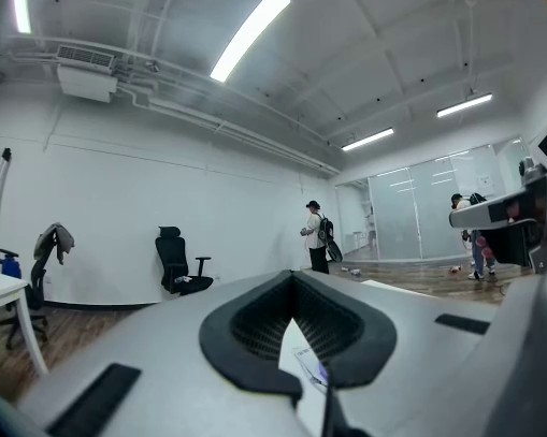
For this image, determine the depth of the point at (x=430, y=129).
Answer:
Around 2486 mm.
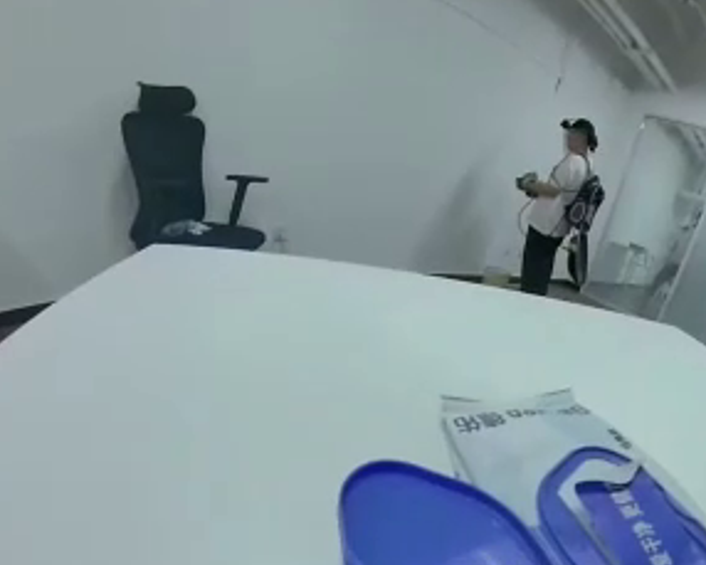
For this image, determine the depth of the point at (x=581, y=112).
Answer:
Around 3327 mm.
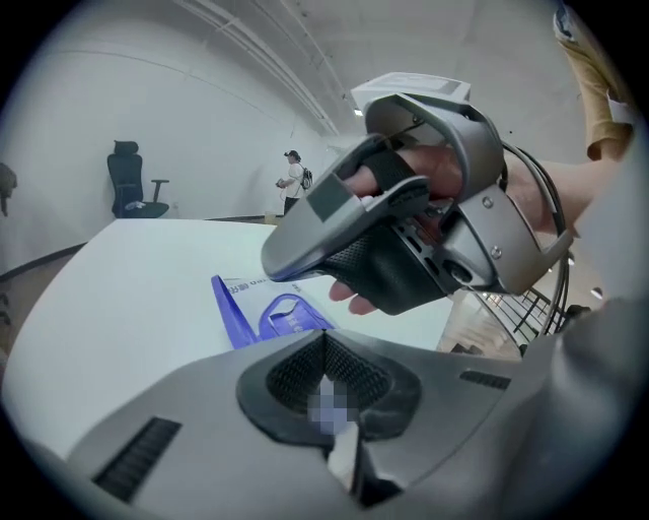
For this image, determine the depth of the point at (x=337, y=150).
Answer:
Around 3821 mm.
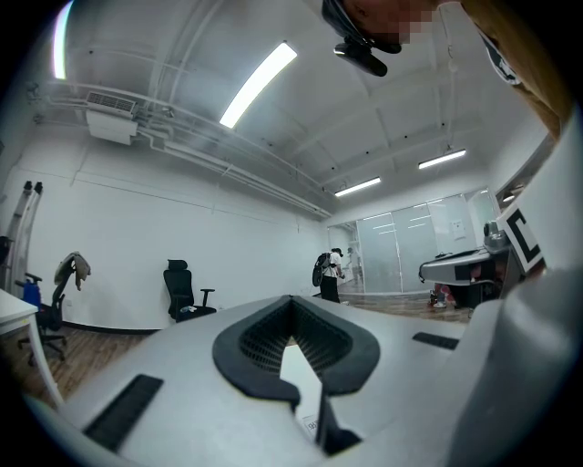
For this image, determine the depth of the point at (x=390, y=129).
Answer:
Around 2197 mm.
